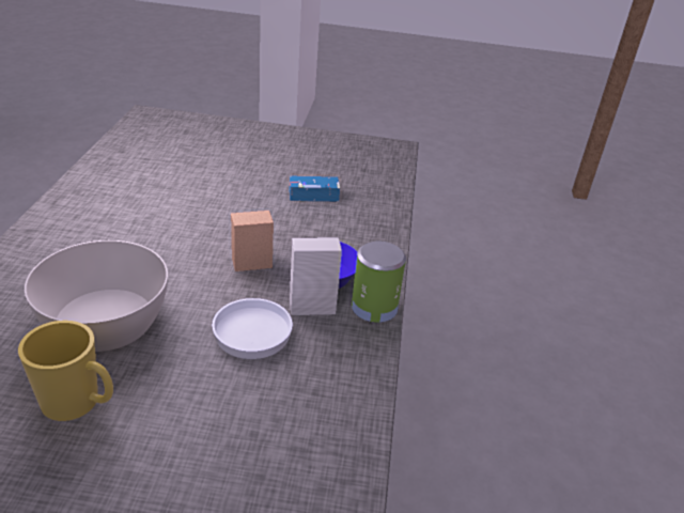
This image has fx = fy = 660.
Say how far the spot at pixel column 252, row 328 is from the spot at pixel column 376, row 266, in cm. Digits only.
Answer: 21
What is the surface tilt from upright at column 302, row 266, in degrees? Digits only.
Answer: 0
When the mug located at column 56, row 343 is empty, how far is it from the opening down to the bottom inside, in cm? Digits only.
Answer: 10
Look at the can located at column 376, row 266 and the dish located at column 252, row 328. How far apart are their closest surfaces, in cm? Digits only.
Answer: 11
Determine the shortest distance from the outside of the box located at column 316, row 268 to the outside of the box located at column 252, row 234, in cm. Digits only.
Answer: 9
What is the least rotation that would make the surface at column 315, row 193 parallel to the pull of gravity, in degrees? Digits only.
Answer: 0
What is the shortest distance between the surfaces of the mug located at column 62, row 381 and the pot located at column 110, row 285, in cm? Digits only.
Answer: 2
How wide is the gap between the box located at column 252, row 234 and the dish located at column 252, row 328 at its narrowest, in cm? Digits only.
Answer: 10
